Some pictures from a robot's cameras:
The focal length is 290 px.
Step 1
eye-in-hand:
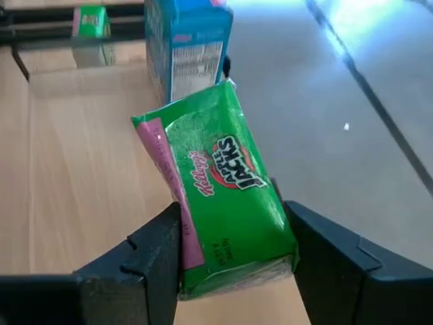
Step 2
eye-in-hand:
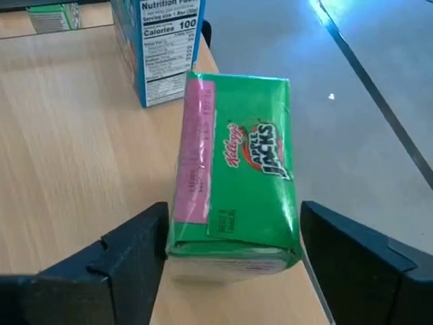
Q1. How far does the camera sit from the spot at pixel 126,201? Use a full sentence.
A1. Along the camera's viewing axis, the spot at pixel 126,201 is 207 millimetres out.

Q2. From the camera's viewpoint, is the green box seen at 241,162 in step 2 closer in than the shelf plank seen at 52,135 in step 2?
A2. yes

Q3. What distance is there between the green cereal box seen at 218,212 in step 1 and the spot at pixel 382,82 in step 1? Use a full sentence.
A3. The vector from the green cereal box seen at 218,212 in step 1 to the spot at pixel 382,82 in step 1 has a length of 2188 millimetres.

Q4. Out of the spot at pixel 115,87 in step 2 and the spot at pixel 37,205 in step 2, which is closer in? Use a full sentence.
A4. When the spot at pixel 115,87 in step 2 and the spot at pixel 37,205 in step 2 are compared by distance to the camera, the closer is the spot at pixel 37,205 in step 2.

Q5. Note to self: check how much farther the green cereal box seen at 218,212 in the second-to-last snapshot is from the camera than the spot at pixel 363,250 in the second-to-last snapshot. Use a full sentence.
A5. The green cereal box seen at 218,212 in the second-to-last snapshot is farther from the camera than the spot at pixel 363,250 in the second-to-last snapshot by 24 millimetres.

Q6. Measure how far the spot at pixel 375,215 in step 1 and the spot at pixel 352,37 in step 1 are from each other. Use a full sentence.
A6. Taking depth into account, the spot at pixel 375,215 in step 1 and the spot at pixel 352,37 in step 1 are 1352 millimetres apart.

